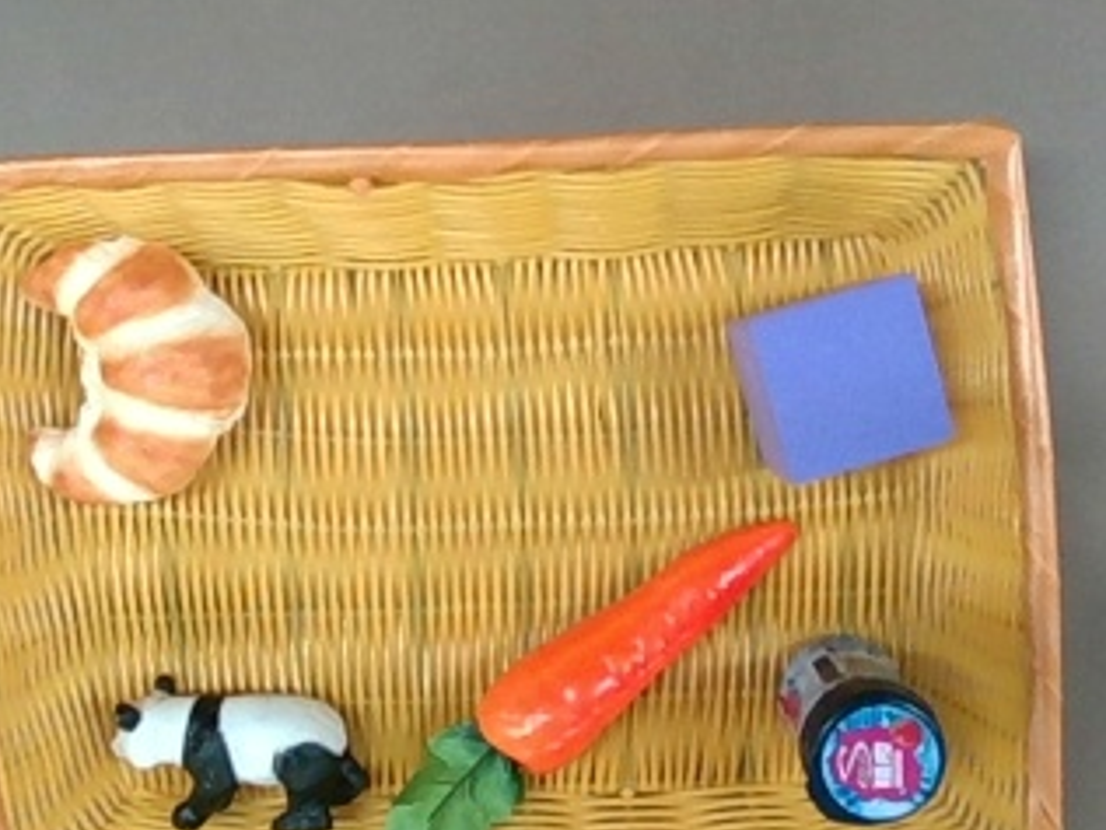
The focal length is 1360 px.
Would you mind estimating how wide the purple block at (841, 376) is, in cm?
About 7 cm.
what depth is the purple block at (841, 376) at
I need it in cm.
Roughly 47 cm.
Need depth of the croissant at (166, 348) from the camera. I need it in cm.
Estimated at 48 cm.
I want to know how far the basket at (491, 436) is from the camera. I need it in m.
I'd say 0.54 m.
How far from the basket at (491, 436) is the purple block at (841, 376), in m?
0.14 m
